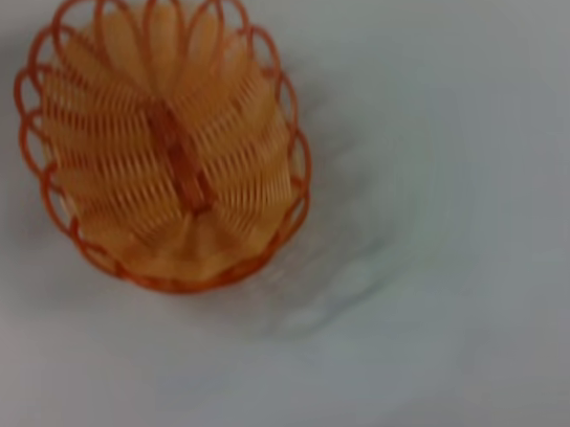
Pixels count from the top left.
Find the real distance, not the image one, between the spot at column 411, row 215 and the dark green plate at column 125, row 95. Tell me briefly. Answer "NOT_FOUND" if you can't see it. NOT_FOUND
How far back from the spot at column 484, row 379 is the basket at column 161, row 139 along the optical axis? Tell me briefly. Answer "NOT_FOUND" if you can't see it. 5.8 centimetres, approximately.
